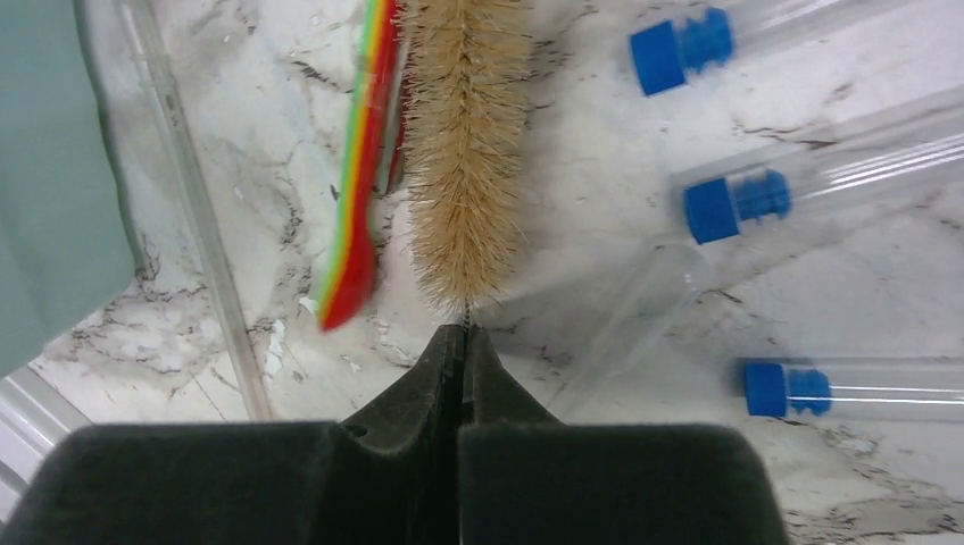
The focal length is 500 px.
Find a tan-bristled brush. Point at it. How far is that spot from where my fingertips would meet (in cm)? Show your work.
Where the fingertips would meet: pixel (467, 338), depth ≈ 14.9 cm
Tan-bristled brush: pixel (470, 45), depth ≈ 10.4 cm
Ahead = object depth - fingertip depth = 10.4 - 14.9 = -4.5 cm
Right of the fingertips ≈ 0.2 cm
Down from the fingertips ≈ -6.8 cm
Total distance = √(ahead² + right² + down²) = √((-4.5)² + 0.2² + (-6.8)²) = 8.2 cm
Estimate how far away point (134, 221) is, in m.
0.187
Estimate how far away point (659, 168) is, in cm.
11.1
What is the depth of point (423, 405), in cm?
8.6
